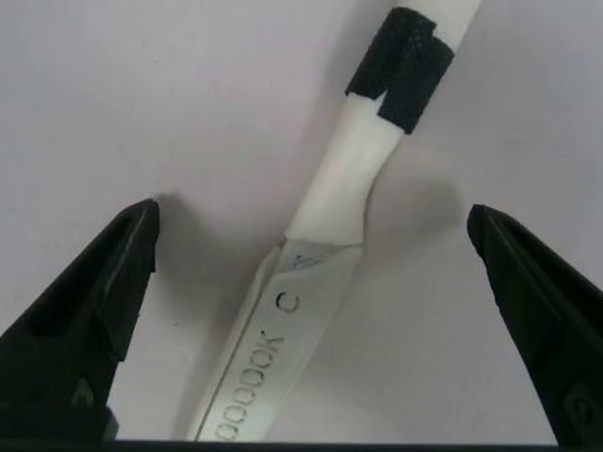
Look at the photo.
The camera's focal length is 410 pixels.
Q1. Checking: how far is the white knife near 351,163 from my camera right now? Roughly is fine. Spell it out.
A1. One hundred nineteen millimetres

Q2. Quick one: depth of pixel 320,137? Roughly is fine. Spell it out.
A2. One hundred twenty-four millimetres

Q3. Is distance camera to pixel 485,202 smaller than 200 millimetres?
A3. Yes

